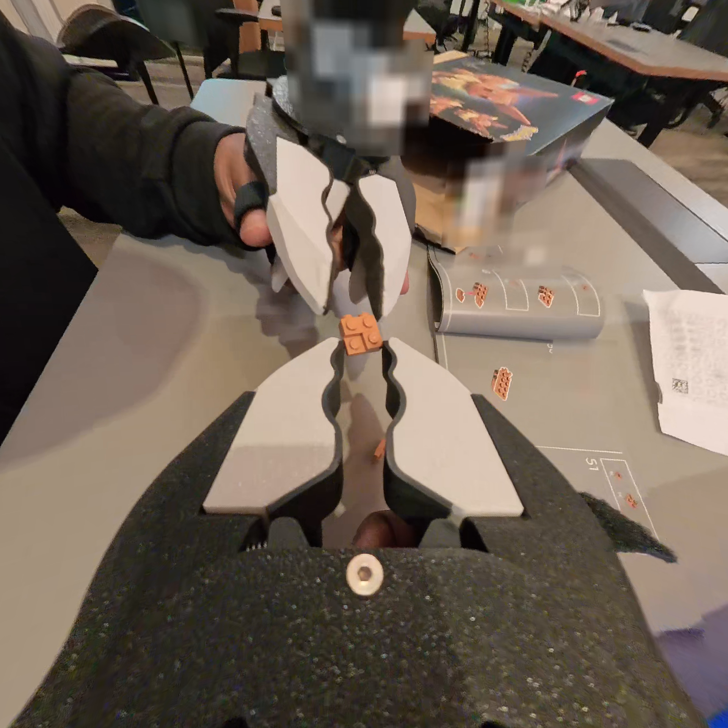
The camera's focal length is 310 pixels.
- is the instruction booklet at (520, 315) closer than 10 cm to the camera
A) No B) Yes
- A) No
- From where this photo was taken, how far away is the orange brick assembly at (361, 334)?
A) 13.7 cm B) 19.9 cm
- A) 13.7 cm
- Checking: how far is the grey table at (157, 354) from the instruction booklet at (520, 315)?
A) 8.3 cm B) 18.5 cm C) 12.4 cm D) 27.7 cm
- D) 27.7 cm
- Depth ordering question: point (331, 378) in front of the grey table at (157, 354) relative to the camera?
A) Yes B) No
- A) Yes
